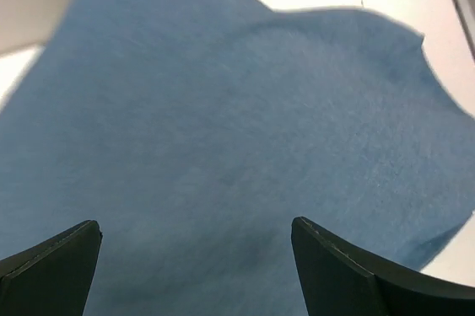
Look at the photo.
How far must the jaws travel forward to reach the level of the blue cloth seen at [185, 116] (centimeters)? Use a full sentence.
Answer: The forward offset of the blue cloth seen at [185, 116] from the gripper's fingertips along the approach axis is 14.7 cm.
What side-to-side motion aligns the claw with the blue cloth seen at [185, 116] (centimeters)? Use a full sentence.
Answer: Measured left/right from the fingertips, the blue cloth seen at [185, 116] sits 1.3 cm left.
